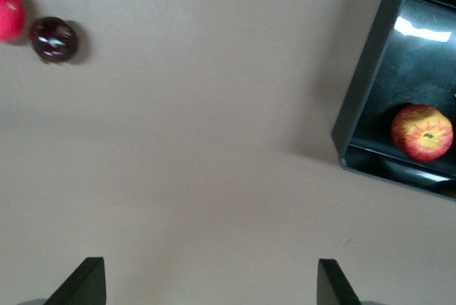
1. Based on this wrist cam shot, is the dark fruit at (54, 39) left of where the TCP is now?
Yes
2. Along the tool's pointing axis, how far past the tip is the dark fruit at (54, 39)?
Approximately 0.32 m
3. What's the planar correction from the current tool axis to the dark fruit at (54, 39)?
Left 0.22 m / up 0.17 m
